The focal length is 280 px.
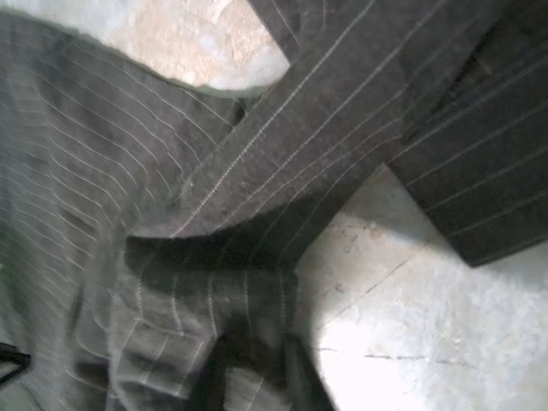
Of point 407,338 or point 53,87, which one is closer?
point 407,338

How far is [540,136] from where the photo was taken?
9.7 centimetres

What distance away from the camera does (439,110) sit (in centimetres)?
10.7

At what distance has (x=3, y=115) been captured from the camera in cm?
28.2

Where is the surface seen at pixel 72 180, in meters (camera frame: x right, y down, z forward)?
(-0.164, -0.019, 0.217)

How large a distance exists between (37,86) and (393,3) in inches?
10.97

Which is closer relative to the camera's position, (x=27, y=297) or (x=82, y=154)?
(x=82, y=154)

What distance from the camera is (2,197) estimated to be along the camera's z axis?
302 mm

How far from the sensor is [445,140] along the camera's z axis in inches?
4.29

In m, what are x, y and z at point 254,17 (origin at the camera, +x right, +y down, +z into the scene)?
(-0.011, -0.095, 0.147)

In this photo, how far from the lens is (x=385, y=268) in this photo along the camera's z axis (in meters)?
0.132

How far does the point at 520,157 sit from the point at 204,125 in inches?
5.53

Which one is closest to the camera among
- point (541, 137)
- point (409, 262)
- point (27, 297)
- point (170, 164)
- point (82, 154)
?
point (541, 137)

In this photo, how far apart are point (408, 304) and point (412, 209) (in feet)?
0.127

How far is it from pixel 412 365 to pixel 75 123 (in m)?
0.258

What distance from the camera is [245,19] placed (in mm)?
150

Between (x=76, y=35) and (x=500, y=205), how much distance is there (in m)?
0.302

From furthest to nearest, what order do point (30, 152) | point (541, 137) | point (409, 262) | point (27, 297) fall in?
point (27, 297) → point (30, 152) → point (409, 262) → point (541, 137)

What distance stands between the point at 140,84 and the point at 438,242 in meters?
0.194

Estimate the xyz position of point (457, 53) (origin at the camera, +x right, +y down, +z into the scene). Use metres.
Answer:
(0.059, -0.046, 0.094)

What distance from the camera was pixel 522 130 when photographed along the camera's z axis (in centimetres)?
9.8

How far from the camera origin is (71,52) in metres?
0.215

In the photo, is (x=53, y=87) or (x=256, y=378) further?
(x=53, y=87)
